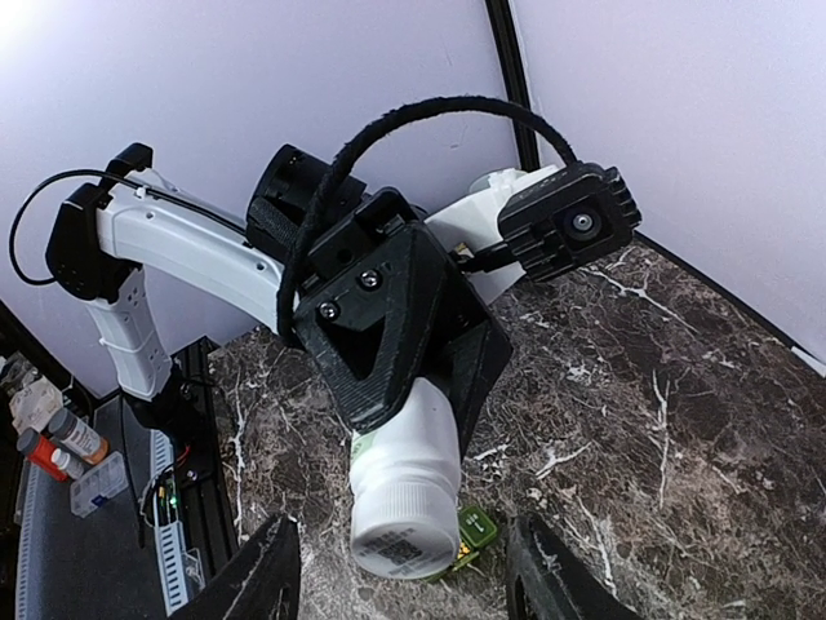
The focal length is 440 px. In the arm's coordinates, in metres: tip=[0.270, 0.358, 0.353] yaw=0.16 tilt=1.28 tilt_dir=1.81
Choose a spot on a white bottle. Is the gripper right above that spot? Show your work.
White bottle: pixel (405, 464)
Where the gripper would land: (402, 535)
Error right in the image: about 0.004 m
Error up in the image: about 0.016 m
Image right, in the arm's axes = (cos(yaw), sin(yaw)) = (cos(0.16), sin(0.16)) = (0.987, 0.159)
Image up, in the arm's axes = (-sin(yaw), cos(yaw)) = (-0.159, 0.987)
Move = error right * image right + error up * image up = 0.004 * (0.987, 0.159) + 0.016 * (-0.159, 0.987) = (0.001, 0.016) m
New position = tip + move = (0.270, 0.358) + (0.001, 0.016) = (0.271, 0.374) m
Distance to move = sqrt(0.001^2 + 0.016^2) = 0.016 m
Lined up (within 0.02 m)? 0.016 < 0.02, so yes
